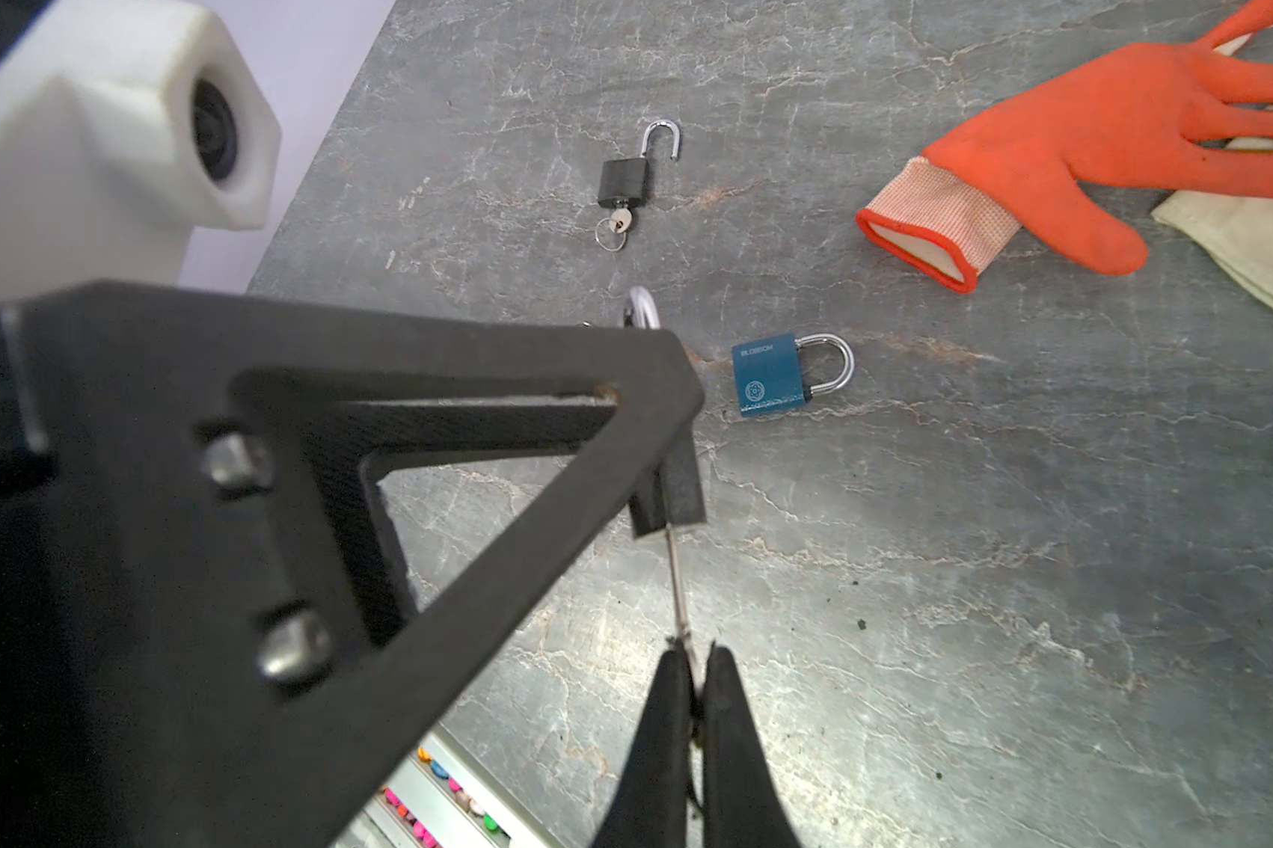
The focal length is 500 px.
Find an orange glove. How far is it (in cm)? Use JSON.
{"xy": [1114, 125], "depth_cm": 22.3}
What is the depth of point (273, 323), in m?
0.07
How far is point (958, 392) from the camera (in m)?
0.25
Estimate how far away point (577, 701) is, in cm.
27.3
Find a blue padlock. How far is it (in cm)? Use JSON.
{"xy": [765, 362], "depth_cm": 26.7}
